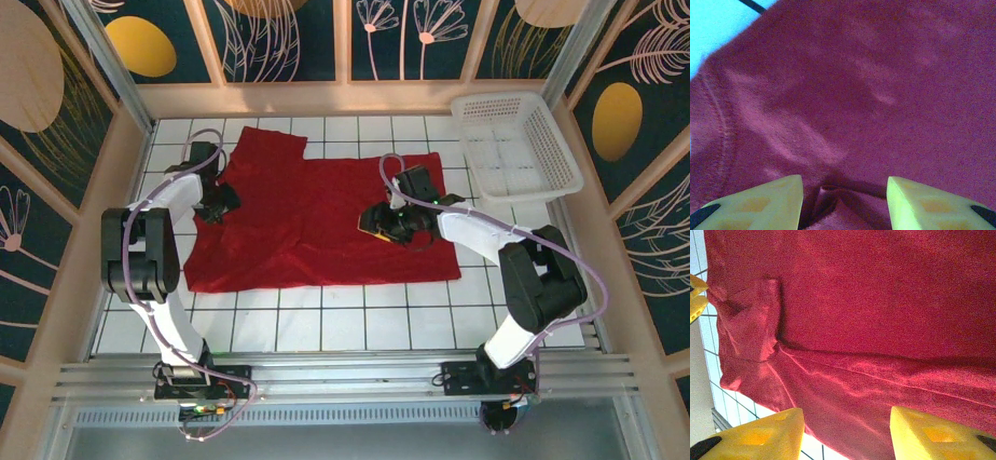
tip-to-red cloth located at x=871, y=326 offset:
right by 2.2 cm, up by 1.6 cm, forward by 8.5 cm
